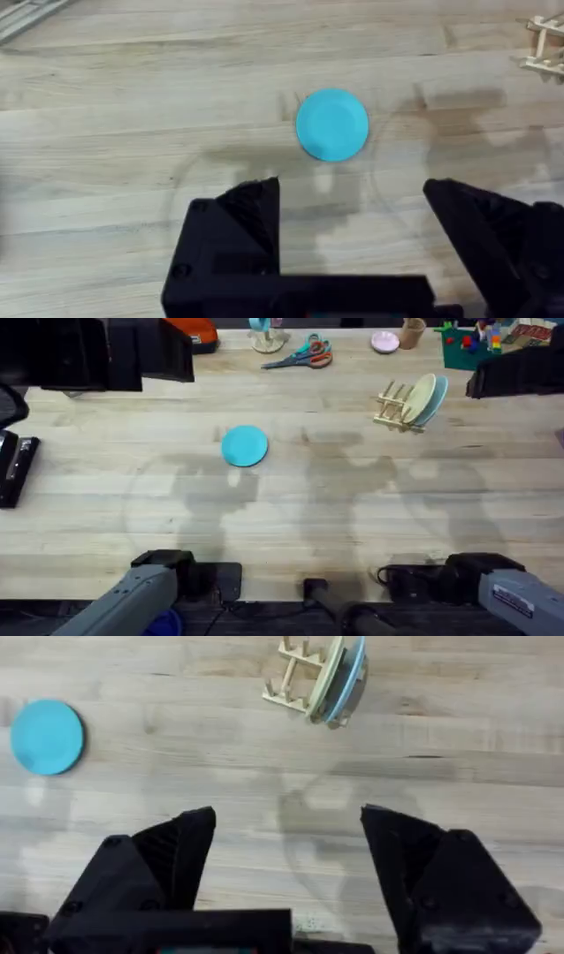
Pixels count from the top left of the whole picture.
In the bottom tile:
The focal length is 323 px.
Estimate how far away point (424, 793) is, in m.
0.46
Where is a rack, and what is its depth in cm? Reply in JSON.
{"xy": [295, 680], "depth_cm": 46.9}
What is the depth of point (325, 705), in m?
0.41
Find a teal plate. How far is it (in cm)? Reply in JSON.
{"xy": [45, 736], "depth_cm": 49.2}
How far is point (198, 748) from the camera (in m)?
0.48
